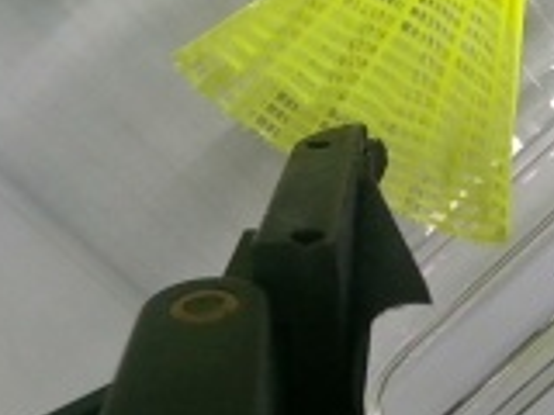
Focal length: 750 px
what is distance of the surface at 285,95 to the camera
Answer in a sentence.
In this image, the depth of the surface at 285,95 is roughly 136 mm.

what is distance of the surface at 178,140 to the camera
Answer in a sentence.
In this image, the depth of the surface at 178,140 is roughly 173 mm.

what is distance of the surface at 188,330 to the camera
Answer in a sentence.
In this image, the depth of the surface at 188,330 is roughly 77 mm.

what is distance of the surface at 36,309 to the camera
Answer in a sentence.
In this image, the depth of the surface at 36,309 is roughly 183 mm.

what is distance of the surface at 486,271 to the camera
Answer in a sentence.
In this image, the depth of the surface at 486,271 is roughly 178 mm.

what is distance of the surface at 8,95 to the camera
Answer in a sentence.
In this image, the depth of the surface at 8,95 is roughly 172 mm.

